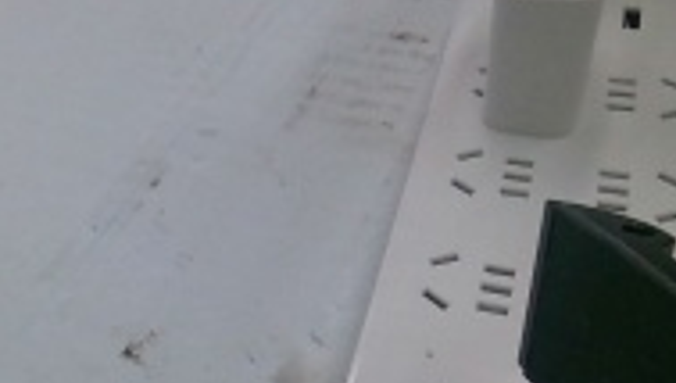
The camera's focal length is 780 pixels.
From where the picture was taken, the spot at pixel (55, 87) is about 33.4 centimetres away.
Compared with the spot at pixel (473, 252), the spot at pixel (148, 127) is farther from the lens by 8.9 centimetres.
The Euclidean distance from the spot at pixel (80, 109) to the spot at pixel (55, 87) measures 2.2 centimetres.
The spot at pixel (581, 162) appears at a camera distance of 24.5 centimetres.
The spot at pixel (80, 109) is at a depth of 32.3 centimetres.
